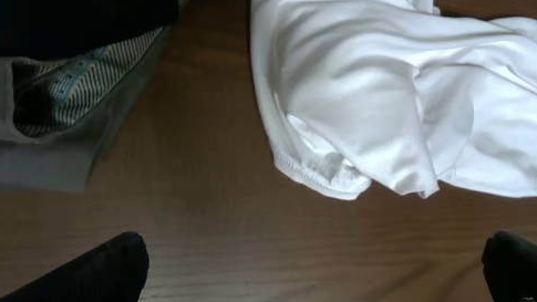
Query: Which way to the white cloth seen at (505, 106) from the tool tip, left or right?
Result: Right.
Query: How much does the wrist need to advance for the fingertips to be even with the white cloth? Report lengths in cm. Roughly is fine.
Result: 27 centimeters.
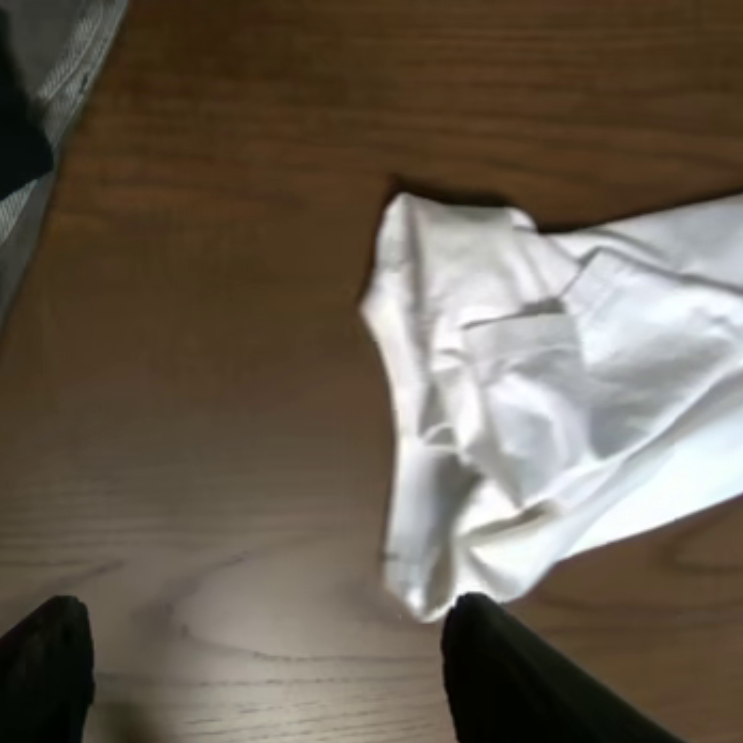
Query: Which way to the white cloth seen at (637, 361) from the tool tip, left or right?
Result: Right.
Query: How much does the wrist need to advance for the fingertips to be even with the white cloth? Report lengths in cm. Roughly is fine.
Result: 28 centimeters.
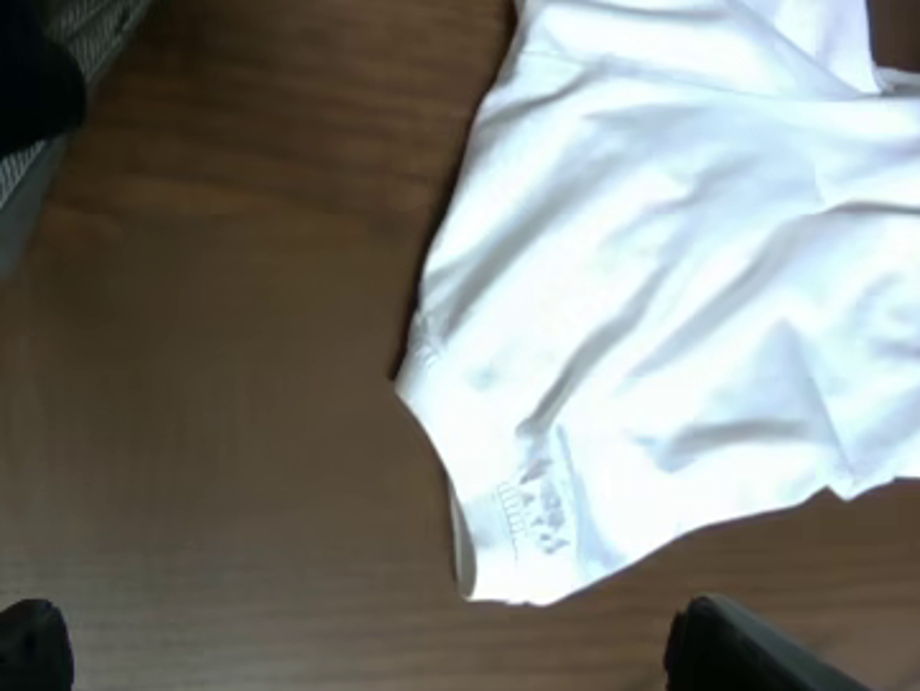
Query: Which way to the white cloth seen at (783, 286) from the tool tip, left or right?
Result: Right.
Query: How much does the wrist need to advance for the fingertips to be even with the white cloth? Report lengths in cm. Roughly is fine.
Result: 28 centimeters.
